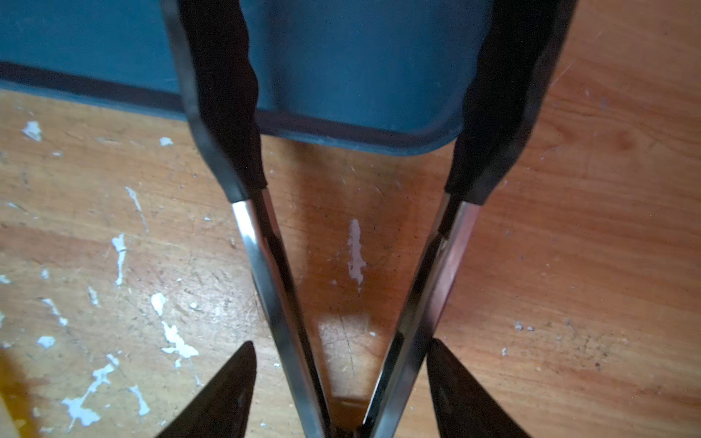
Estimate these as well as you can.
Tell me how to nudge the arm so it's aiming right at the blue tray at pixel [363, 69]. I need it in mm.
right 8 millimeters and up 92 millimeters
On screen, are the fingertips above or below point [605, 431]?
above
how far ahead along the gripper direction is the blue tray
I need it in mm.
about 52 millimeters
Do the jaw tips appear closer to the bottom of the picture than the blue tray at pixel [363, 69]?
yes
